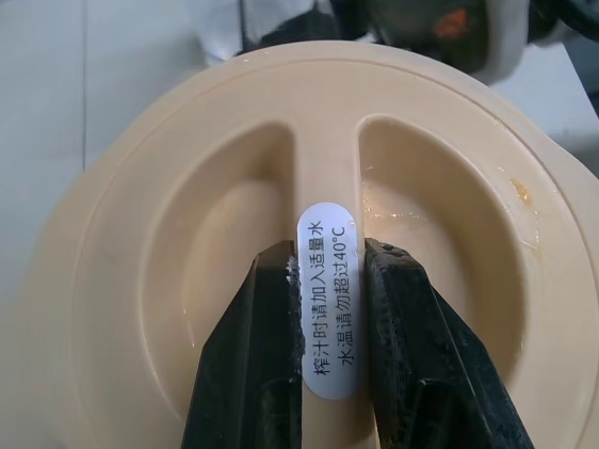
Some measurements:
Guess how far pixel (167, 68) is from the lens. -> About 33.6 centimetres.
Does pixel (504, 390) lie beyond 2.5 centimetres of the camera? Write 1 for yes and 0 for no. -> 1
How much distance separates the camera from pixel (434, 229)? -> About 11.3 centimetres.
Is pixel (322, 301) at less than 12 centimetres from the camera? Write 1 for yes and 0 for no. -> 1
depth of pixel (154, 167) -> About 10.3 centimetres.
